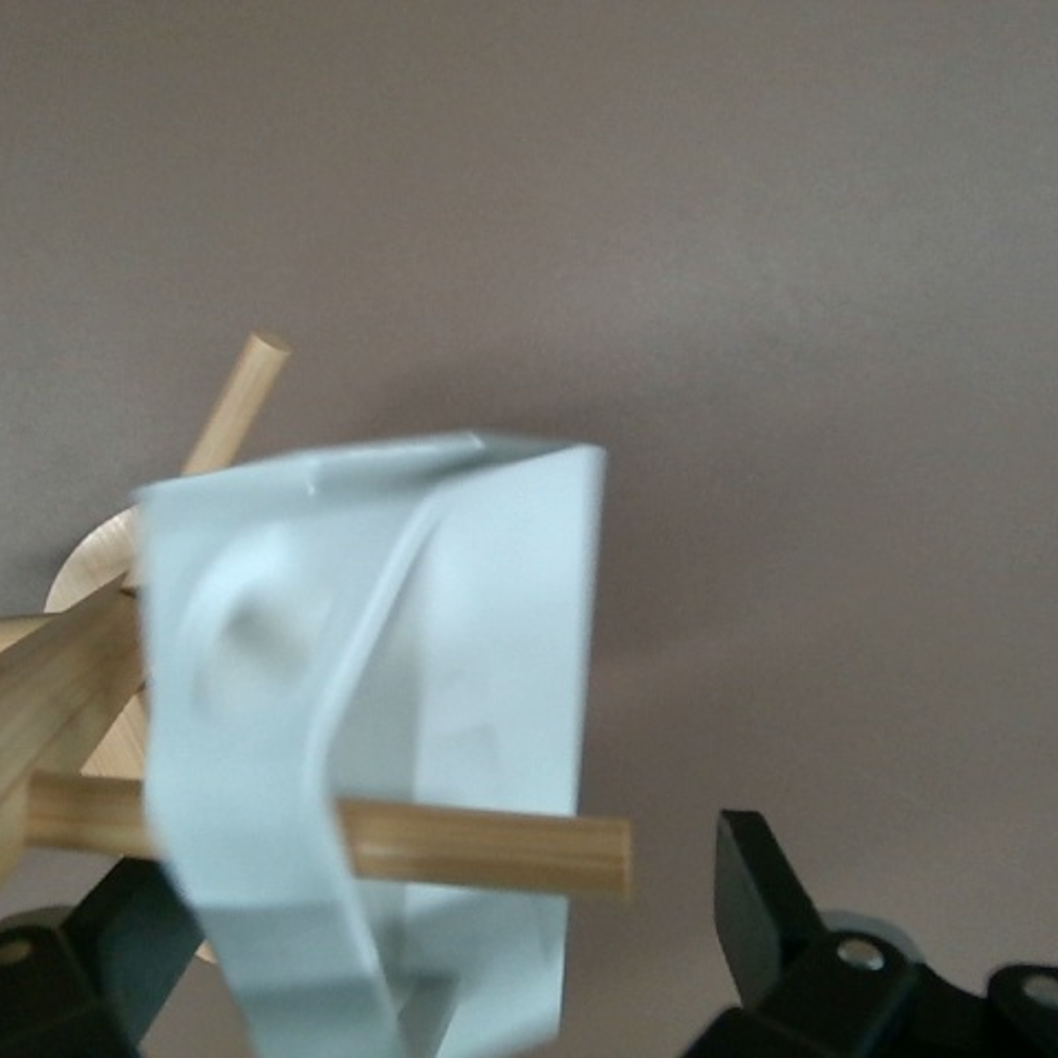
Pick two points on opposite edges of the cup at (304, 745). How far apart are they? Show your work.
Real span ≈ 6.2 cm
Edge pixels: (150, 745), (580, 745)
Span in pixels = 580 − 150 = 430 px
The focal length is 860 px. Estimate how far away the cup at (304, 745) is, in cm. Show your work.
Distance from the camera = focal length × real span ÷ span in pixels = 860 × 6.2 ÷ 430 = 12.4 cm
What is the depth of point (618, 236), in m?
0.388
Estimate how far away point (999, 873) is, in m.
0.480
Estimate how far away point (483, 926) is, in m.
0.135
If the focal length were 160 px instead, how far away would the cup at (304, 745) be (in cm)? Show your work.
Distance from the camera = focal length × real span ÷ span in pixels = 160 × 6.2 ÷ 430 = 2.3 cm
